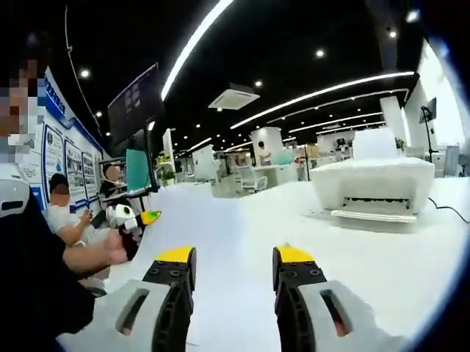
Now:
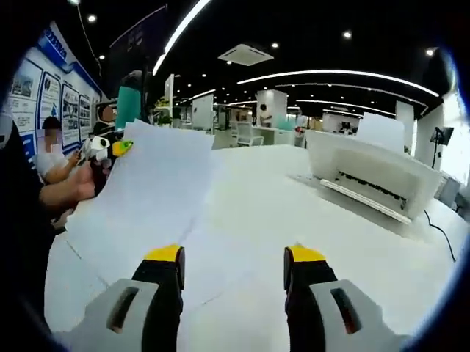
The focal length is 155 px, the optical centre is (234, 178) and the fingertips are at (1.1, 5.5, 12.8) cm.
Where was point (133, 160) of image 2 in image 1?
[159, 225]
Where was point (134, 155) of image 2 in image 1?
[160, 221]
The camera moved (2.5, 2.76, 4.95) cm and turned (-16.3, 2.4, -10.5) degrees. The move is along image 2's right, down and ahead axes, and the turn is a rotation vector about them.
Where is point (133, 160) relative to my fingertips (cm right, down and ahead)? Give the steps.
Same point in image 1: (159, 225)
Lens distortion: too large to triangulate
Estimated depth ≈ 25.8 cm
Right of the camera ≈ -20.0 cm
Down from the camera ≈ -3.5 cm
Offset = (right, down, depth) - fingertips = (-20.0, -3.5, 25.8) - (1.1, 5.5, 12.8) = (-21.1, -9.0, 13.0) cm
Between the fingers? no
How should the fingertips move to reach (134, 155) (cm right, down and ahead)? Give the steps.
Same point in image 1: (160, 221)
Lens distortion: too large to triangulate
Estimated depth ≈ 25.9 cm
Right of the camera ≈ -19.9 cm
Down from the camera ≈ -4.5 cm
Offset = (right, down, depth) - fingertips = (-19.9, -4.5, 25.9) - (1.1, 5.5, 12.8) = (-21.0, -10.0, 13.1) cm
Between the fingers? no
